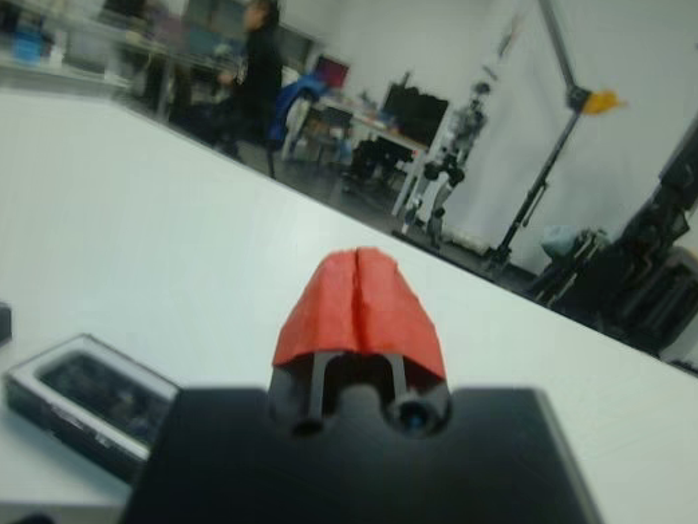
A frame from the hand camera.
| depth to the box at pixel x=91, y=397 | 0.2 m |
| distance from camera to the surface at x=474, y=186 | 3.3 m |
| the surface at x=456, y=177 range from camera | 3.1 m |
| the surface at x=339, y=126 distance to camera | 3.8 m |
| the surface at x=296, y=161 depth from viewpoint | 4.0 m |
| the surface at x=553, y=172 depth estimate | 3.0 m |
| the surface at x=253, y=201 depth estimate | 0.6 m |
